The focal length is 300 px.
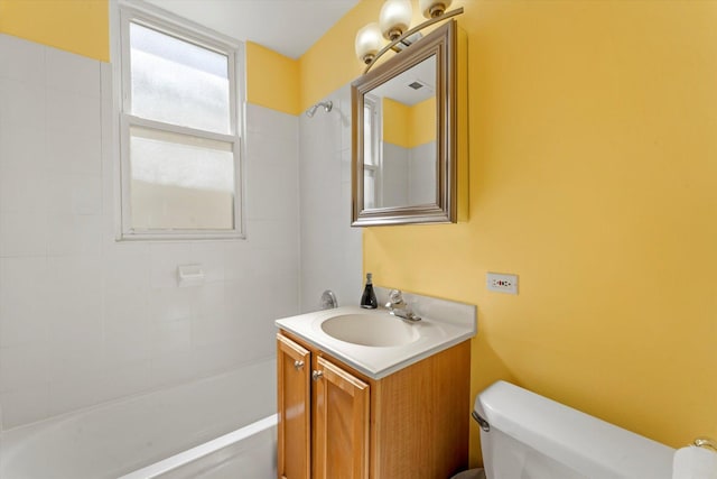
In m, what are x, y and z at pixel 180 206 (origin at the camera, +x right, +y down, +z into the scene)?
(-1.10, -0.20, 1.85)

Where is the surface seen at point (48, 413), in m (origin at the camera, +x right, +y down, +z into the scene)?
(-1.48, 0.83, 1.43)

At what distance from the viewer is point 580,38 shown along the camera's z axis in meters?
0.91

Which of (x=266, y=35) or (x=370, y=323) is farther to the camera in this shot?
(x=266, y=35)

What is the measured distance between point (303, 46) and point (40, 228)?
72.0 inches

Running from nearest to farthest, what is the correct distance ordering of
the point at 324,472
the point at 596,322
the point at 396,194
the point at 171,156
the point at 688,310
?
1. the point at 688,310
2. the point at 596,322
3. the point at 324,472
4. the point at 396,194
5. the point at 171,156

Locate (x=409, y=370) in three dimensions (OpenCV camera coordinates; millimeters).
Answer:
(161, 413, 942)

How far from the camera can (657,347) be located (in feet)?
2.61

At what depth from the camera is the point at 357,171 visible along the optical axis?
1598 mm

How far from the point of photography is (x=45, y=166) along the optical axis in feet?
4.63

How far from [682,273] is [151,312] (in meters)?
2.24

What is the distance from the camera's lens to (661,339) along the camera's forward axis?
0.79m

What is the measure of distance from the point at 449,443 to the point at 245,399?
1428 millimetres

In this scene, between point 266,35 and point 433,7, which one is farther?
point 266,35

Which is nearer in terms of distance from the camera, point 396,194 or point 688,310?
point 688,310

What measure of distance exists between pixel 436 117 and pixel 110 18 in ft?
5.90

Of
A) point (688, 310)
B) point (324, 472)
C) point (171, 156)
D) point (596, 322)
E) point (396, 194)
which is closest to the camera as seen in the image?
point (688, 310)

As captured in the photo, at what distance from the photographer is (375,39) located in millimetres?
1448

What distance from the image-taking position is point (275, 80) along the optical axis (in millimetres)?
2158

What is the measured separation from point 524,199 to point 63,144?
2082 mm

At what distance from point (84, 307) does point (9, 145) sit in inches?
31.8

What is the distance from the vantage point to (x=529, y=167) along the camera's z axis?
1.02 meters

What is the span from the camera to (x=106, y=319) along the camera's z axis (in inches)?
62.1
